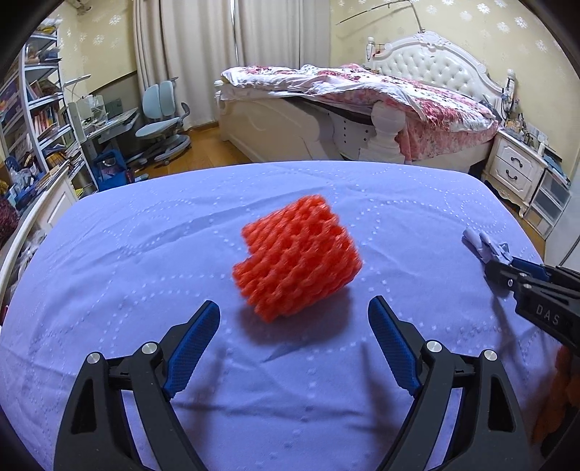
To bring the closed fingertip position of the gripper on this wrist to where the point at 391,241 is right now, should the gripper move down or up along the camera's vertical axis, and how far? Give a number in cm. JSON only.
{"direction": "up", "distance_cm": 3.6}

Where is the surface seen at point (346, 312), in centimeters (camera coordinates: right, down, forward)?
(3.5, 4.4, 13.7)

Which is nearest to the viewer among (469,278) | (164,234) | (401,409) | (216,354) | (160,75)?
(401,409)

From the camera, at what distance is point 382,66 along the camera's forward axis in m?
1.918

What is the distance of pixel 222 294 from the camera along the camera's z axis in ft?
0.491

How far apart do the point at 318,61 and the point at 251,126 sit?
6.840ft

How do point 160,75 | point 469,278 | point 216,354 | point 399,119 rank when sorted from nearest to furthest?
point 216,354 < point 469,278 < point 399,119 < point 160,75

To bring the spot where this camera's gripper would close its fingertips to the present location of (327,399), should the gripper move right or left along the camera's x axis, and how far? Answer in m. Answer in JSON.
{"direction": "right", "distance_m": 0.020}

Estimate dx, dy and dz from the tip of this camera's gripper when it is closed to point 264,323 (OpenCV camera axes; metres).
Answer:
(-0.017, 0.016, 0.003)

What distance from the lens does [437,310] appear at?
0.423ft

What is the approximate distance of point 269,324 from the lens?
133 millimetres

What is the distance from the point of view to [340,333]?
5.00 inches

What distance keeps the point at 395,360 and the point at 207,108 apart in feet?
9.342

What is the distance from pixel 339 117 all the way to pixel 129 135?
2.351m

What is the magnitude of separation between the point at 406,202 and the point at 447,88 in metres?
2.412

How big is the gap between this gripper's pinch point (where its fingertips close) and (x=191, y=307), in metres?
0.072

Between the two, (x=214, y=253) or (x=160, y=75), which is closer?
(x=214, y=253)

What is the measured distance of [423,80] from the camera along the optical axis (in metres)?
1.580

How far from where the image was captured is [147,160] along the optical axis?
1715 millimetres

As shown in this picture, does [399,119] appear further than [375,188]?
Yes

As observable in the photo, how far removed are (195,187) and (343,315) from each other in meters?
0.226

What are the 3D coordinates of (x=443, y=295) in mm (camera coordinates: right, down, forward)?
(115, 39, 136)

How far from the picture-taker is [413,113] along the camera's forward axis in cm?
43.9

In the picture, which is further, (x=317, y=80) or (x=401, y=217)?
(x=317, y=80)

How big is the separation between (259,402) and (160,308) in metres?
0.098

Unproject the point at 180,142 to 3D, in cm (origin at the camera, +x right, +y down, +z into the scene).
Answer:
(-109.8, -99.8, 184.4)

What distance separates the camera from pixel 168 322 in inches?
5.20
